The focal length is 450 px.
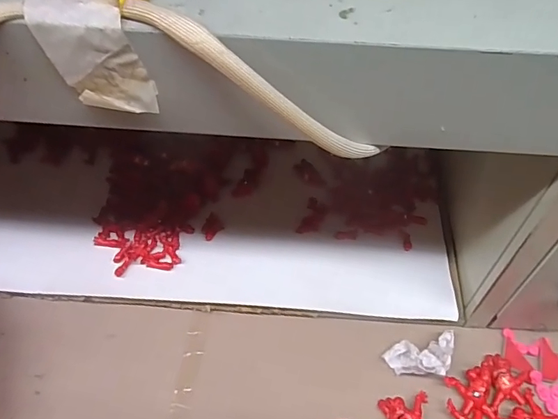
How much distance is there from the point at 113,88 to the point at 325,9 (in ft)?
0.351

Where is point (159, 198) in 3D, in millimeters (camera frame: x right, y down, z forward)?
(-118, -12, 458)

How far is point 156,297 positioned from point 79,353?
7.5cm

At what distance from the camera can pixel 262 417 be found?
37.9 centimetres

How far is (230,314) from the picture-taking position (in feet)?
1.333

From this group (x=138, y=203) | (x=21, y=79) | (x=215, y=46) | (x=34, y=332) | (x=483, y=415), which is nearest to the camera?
(x=215, y=46)

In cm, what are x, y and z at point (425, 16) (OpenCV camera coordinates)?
(6.6, -8.7, 19.6)

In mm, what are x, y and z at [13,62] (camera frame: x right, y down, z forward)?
(-123, -69, 215)

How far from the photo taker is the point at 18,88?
0.747 ft

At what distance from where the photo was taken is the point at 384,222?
44.5cm

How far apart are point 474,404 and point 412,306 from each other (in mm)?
87

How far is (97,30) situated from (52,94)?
0.053 metres

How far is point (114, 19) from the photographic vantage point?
7.59 inches

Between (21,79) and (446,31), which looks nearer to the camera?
(446,31)

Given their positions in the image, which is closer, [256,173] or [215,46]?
[215,46]

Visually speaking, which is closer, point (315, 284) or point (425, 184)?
point (315, 284)

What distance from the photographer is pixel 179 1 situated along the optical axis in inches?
8.07

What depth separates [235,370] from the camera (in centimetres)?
39.2

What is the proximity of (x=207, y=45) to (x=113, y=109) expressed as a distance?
0.067 meters

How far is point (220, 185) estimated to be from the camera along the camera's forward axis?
47.1 cm

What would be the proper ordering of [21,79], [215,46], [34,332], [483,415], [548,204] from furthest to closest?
[34,332] → [483,415] → [548,204] → [21,79] → [215,46]

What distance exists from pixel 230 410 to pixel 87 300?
0.158 meters

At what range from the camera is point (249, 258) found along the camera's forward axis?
0.428m
